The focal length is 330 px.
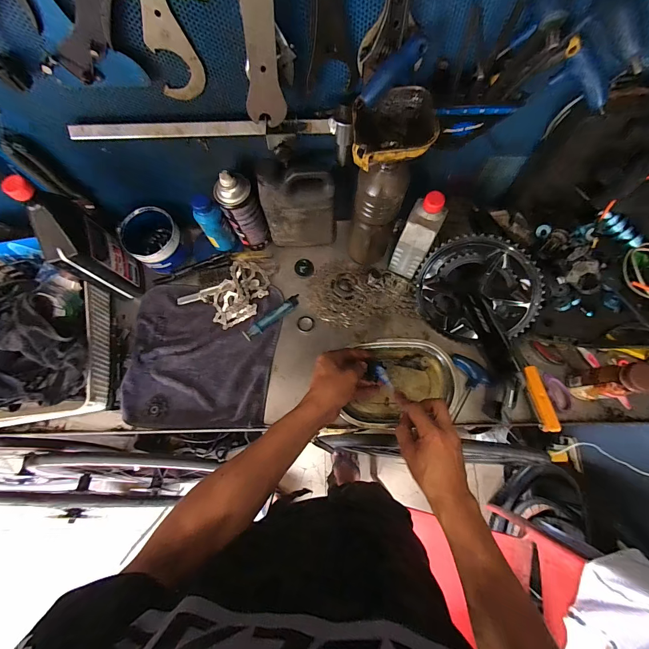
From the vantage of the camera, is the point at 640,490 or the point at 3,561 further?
the point at 3,561

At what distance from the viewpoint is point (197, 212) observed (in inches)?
21.81

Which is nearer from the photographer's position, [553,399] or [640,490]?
[553,399]

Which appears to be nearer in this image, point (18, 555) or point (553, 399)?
point (553, 399)

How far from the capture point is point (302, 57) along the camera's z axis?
0.385 m

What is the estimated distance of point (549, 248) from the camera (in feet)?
1.925

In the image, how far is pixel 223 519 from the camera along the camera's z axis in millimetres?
369

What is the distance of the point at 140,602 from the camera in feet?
0.881

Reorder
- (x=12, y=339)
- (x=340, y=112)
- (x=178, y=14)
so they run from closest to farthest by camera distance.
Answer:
(x=178, y=14) < (x=340, y=112) < (x=12, y=339)

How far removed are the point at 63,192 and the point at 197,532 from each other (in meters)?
0.625

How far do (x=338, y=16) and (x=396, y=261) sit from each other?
0.361 m

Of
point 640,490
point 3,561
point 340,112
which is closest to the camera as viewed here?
point 340,112

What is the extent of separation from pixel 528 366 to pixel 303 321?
412 mm

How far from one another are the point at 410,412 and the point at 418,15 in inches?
18.75

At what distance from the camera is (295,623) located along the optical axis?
24.8 centimetres

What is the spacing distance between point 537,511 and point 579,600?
1.359 feet

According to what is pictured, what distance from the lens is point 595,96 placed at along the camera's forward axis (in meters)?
0.373

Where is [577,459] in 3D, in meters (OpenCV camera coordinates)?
(0.783, 0.416, 1.009)

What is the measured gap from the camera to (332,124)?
1.504 ft

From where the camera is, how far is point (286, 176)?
525 mm

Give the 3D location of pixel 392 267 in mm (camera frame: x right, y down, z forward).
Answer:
(131, -110, 632)

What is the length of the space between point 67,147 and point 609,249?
95.3 centimetres

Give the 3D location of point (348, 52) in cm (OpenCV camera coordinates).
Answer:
(2.9, -32.3, 38.9)
